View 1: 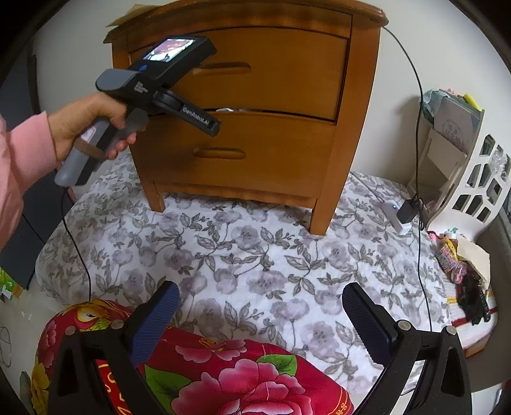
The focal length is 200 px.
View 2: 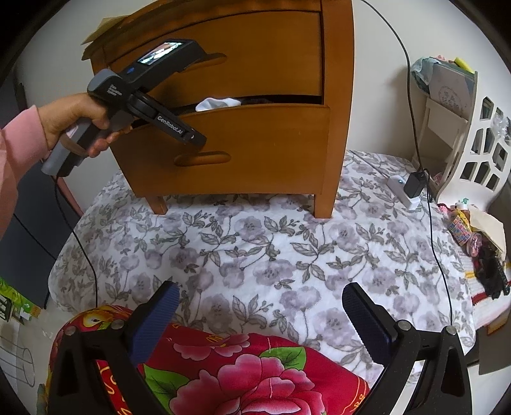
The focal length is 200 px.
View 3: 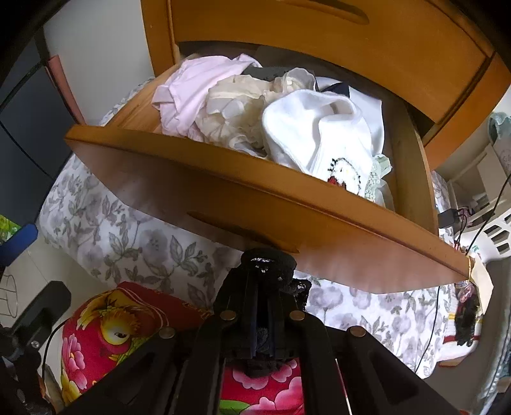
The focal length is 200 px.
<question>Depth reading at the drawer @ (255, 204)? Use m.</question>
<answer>0.109</answer>
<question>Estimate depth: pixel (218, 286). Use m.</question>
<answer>0.319</answer>
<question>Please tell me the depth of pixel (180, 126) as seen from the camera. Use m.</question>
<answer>0.181</answer>
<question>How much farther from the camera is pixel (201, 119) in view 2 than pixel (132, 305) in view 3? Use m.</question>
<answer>0.079</answer>
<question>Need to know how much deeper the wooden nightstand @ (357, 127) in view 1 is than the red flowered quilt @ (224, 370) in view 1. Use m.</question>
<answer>0.119</answer>
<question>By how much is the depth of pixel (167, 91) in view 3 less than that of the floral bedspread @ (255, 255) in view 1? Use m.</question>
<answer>0.251</answer>
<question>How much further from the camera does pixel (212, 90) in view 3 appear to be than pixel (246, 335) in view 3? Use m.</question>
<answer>0.083</answer>
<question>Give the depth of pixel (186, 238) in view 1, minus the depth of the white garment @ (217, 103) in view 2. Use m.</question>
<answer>0.172</answer>
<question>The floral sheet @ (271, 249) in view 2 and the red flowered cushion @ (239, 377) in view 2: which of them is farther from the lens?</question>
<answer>floral sheet</answer>
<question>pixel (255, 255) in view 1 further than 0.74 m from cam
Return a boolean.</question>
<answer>False</answer>
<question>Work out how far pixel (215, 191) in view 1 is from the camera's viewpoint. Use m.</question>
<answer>0.416</answer>
